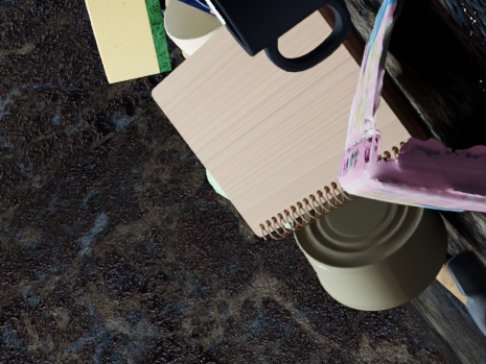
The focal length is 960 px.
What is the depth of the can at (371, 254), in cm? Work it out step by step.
Endpoints: (295, 238), (448, 239)
True size ≈ 13.8 cm
Apparent size = √((448 - 295)² + (239 - 238)²) = 153 px
Depth = focal length × true size / apparent size = 960 × 13.8 / 153 = 86.6 cm
